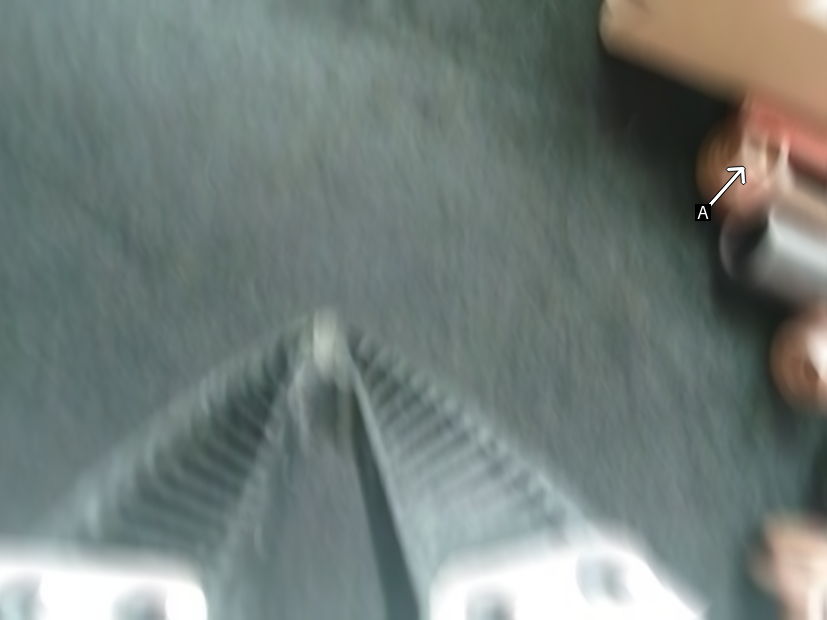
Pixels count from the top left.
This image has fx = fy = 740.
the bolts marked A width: 1.7 centimeters
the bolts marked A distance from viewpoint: 14.5 centimeters
